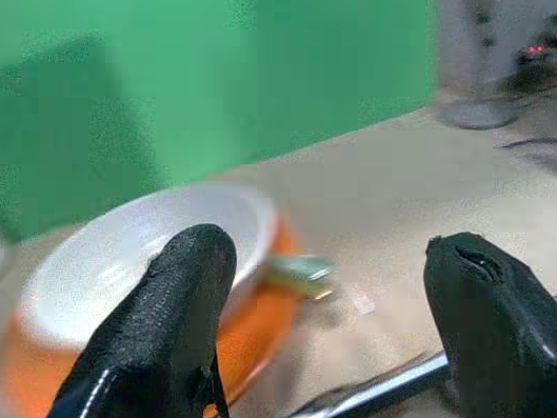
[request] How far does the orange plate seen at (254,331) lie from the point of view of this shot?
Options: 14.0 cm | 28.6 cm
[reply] 28.6 cm
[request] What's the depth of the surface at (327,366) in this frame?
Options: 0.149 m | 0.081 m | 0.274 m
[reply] 0.274 m
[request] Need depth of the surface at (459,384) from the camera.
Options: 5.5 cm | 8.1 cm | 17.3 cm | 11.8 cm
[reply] 8.1 cm
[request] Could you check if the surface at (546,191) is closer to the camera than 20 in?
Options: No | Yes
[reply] Yes
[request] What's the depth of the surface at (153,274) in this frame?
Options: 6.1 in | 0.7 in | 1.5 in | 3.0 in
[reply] 3.0 in
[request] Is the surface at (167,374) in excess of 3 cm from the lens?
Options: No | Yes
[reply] Yes
